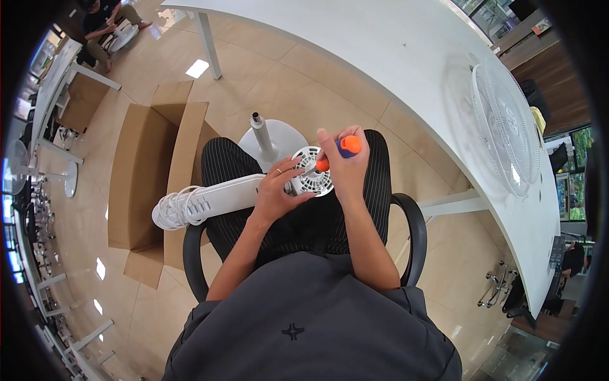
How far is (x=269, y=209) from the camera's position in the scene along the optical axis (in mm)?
371

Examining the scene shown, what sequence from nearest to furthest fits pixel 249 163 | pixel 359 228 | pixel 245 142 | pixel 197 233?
pixel 359 228 → pixel 197 233 → pixel 249 163 → pixel 245 142

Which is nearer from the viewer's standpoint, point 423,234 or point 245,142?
point 423,234

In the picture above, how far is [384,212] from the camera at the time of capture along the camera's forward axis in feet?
1.580

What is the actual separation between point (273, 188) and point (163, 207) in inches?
11.70

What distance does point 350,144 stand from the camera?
0.263 metres

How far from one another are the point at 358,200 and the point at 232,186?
0.894 ft

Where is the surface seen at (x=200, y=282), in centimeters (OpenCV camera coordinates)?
(-24.8, 22.2, 39.3)

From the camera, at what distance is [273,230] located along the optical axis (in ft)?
1.681

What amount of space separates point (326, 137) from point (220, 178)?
1.084ft

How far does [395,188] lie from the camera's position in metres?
1.135

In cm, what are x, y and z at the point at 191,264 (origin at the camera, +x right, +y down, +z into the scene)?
(-26.9, 17.7, 39.8)

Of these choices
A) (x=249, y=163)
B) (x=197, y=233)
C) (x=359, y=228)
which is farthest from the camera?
(x=249, y=163)

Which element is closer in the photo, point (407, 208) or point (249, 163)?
point (407, 208)

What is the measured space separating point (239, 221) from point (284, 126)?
0.801 meters

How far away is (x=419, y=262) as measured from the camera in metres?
0.428

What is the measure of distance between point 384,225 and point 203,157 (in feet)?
1.767

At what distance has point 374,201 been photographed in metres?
0.474

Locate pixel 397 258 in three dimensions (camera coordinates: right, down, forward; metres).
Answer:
(0.618, 0.430, 1.107)

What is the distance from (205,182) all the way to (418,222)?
0.574m

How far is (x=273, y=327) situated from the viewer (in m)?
0.226

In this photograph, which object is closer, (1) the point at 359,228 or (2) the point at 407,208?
(1) the point at 359,228

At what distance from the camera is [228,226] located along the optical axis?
449 millimetres
